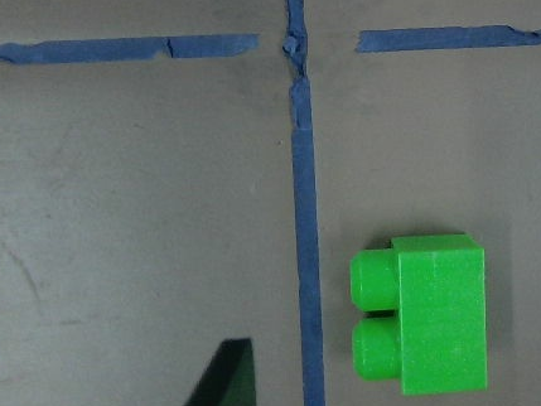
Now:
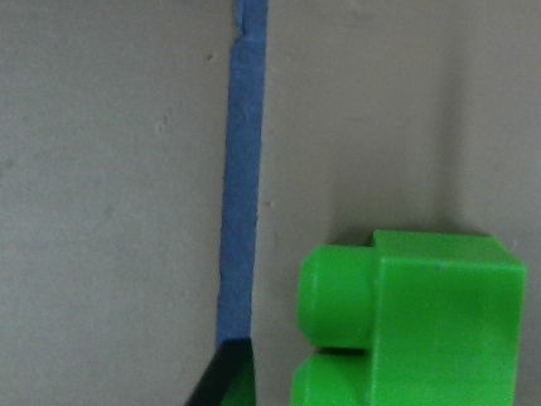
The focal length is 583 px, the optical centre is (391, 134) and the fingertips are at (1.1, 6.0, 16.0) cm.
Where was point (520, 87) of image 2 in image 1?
[473, 138]
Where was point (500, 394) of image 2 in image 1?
[477, 325]
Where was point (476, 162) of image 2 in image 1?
[450, 187]
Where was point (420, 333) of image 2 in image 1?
[426, 296]
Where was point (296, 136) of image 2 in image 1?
[337, 185]
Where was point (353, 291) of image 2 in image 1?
[384, 276]
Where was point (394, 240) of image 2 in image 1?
[404, 242]
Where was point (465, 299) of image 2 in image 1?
[451, 272]
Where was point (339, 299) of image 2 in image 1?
[376, 282]
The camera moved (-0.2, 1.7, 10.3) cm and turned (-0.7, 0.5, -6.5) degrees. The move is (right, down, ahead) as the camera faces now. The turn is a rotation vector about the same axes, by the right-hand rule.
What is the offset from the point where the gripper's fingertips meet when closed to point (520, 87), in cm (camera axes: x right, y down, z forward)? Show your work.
Same point in image 1: (473, 138)
Lens distortion: small
Corrected for the turn = (473, 138) rotated by (0.7, -0.5, 6.5) degrees = (467, 140)
Disparity in x = 467 − 520 = -53 px
Pixels from centre = 467 − 391 = 76 px
Depth = (focal length × move right − pixels from centre × move ahead) / disparity = (583 × (-0.2) − 76 × 10.3) / (-53) = (-116.6 − 782.8) / (-53) = -899.4 / (-53) = 17.0 cm
Right of the camera = (x − centre x) × depth / focal length = (520 − 391) × 17.0 / 583 = 3.8 cm
Down from the camera = (y − centre y) × depth / focal length = (87 − 134) × 17.0 / 583 = -1.4 cm
From the fingertips = (right, down, depth) − fingertips = (3.8, -1.4, 17.0) − (1.1, 6.0, 16.0) = (2.7, -7.4, 1.0) cm
Between the fingers? no
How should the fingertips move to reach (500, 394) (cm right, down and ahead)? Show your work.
Same point in image 1: (477, 325)
Lens distortion: small
Corrected for the turn = (477, 325) rotated by (0.7, -0.5, 6.5) degrees = (450, 325)
Disparity in y = 325 − 394 = -69 px
Pixels from centre = 325 − 134 = 191 px
Depth = (focal length × move down − pixels from centre × move ahead) / disparity = (583 × 1.7 − 191 × 10.3) / (-69) = (991.1 − 1967.3) / (-69) = -976.2 / (-69) = 14.1 cm
Right of the camera = (x − centre x) × depth / focal length = (500 − 391) × 14.1 / 583 = 2.6 cm
Down from the camera = (y − centre y) × depth / focal length = (394 − 134) × 14.1 / 583 = 6.3 cm
From the fingertips = (right, down, depth) − fingertips = (2.6, 6.3, 14.1) − (1.1, 6.0, 16.0) = (1.5, 0.3, -1.9) cm
Between the fingers? yes
